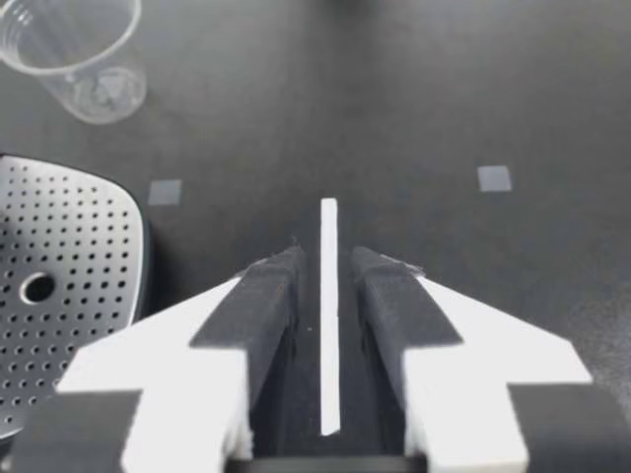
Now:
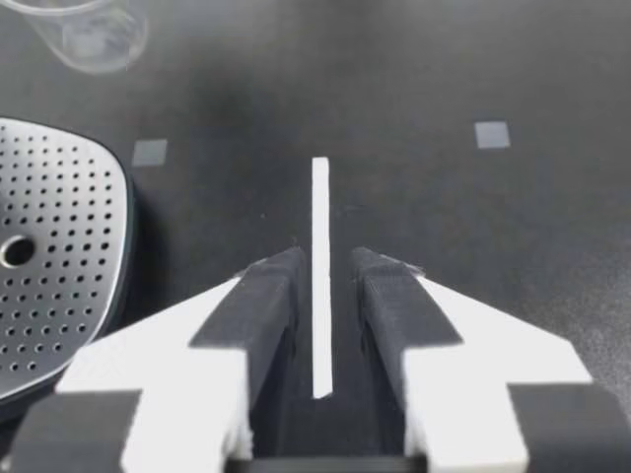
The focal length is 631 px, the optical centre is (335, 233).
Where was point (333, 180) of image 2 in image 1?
[341, 221]
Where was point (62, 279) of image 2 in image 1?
[80, 315]
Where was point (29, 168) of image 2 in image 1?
[50, 207]
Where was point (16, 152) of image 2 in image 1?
[37, 192]
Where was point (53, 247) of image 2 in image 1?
[72, 285]
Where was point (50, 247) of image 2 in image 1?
[69, 285]
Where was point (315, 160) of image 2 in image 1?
[323, 200]
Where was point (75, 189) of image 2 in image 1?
[94, 228]
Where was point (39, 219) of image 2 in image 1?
[59, 257]
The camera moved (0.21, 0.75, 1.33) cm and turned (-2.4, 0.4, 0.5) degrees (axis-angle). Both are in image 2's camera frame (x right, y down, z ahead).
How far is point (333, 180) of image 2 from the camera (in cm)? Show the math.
In image 1: (341, 221)
Lens distortion: small
Corrected for the turn = (341, 221) rotated by (2.4, -0.4, -0.5) degrees = (336, 194)
Disparity in y = 194 - 180 = 14 px
Pixels from centre = 194 - 233 = -39 px
Depth = (focal length * move down - pixels from centre * move ahead) / disparity = (631 * 0.75 - (-39) * 1.33) / 14 = (473.25 - (-51.87)) / 14 = 525.12 / 14 = 37.5 cm
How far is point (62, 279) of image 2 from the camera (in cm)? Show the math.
In image 1: (80, 315)
Lens distortion: small
Corrected for the turn = (80, 315) rotated by (2.4, -0.4, -0.5) degrees = (77, 291)
Disparity in x = 77 - 62 = 15 px
Pixels from centre = 77 - 335 = -258 px
Depth = (focal length * move right - pixels from centre * move ahead) / disparity = (631 * 0.21 - (-258) * 1.33) / 15 = (132.51 - (-343.14)) / 15 = 475.65 / 15 = 31.7 cm
